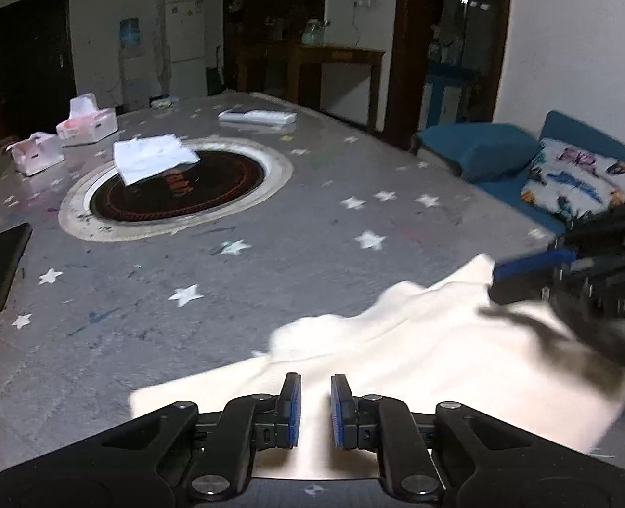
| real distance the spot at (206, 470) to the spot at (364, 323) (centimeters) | 16 |
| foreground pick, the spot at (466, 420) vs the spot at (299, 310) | spot at (466, 420) |
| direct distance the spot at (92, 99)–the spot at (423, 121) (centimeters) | 276 |
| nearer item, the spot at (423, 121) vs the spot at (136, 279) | spot at (136, 279) |
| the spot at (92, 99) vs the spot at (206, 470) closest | spot at (206, 470) |
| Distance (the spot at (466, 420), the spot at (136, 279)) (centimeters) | 26 |
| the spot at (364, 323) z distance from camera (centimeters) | 21 |
